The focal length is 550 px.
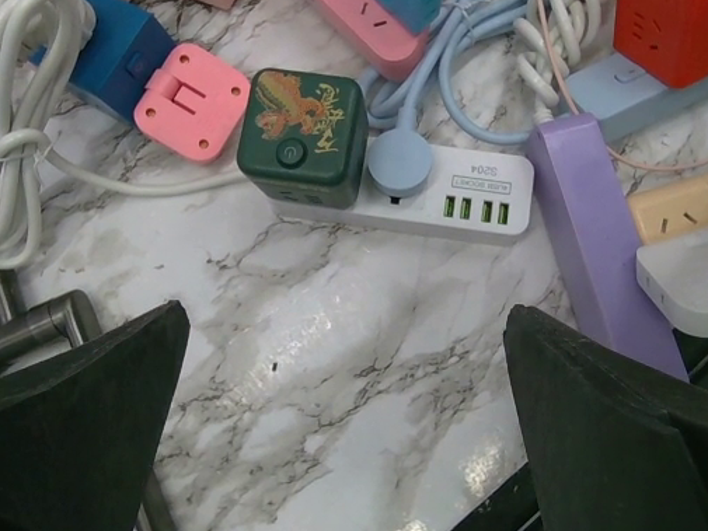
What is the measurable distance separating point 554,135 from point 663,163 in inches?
3.99

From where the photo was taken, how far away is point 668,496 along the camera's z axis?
2.75 inches

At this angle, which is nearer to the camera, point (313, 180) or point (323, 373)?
point (313, 180)

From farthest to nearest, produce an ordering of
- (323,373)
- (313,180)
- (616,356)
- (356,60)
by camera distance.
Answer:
1. (356,60)
2. (323,373)
3. (313,180)
4. (616,356)

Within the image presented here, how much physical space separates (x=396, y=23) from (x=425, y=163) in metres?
0.086

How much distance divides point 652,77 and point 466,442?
0.788 ft

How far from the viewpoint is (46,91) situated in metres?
0.296

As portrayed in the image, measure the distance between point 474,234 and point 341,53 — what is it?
156 millimetres

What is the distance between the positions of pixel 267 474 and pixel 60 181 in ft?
0.780

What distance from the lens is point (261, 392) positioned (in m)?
0.342

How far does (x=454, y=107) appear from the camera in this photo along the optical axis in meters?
0.323

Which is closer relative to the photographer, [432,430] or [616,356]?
[616,356]

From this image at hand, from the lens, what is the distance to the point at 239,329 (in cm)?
34.9

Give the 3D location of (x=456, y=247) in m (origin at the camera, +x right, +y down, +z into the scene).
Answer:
(0.064, -0.011, 0.344)

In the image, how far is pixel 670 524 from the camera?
70 millimetres

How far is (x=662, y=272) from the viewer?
25.0 centimetres

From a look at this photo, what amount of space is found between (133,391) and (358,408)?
23.0 centimetres

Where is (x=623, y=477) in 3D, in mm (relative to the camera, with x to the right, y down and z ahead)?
(41, 32, 82)

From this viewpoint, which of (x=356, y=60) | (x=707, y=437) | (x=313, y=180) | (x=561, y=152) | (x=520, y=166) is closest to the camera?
(x=707, y=437)

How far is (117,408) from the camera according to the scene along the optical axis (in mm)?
111

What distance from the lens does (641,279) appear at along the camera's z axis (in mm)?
261

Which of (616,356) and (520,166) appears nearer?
(616,356)

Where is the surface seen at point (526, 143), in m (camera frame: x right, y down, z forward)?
(0.102, -0.072, 0.318)
